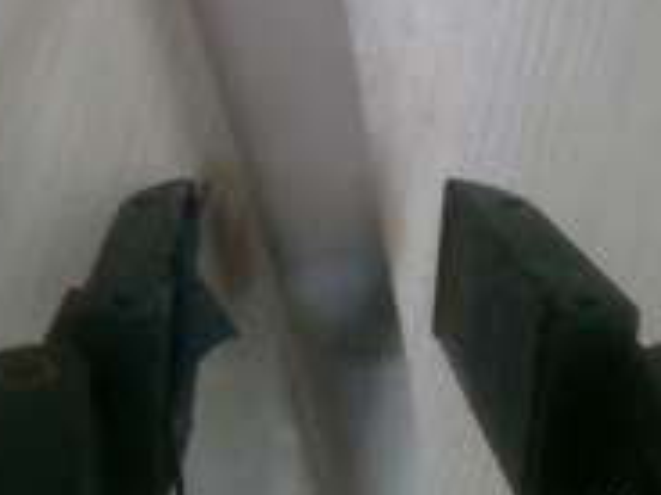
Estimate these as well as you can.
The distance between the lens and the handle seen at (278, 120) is 89 mm.
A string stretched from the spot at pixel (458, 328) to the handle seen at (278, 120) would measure 32 mm.
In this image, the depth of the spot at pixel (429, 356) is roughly 131 mm.
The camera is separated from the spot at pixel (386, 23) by 121 mm.
